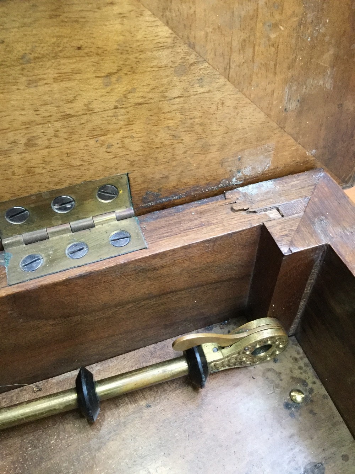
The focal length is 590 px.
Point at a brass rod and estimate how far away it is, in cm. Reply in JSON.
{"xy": [142, 378], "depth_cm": 23.6}
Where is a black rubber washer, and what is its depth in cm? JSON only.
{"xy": [87, 395], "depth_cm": 22.9}
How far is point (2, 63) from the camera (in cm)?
18.4
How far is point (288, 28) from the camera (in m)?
0.20
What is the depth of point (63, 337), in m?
0.24
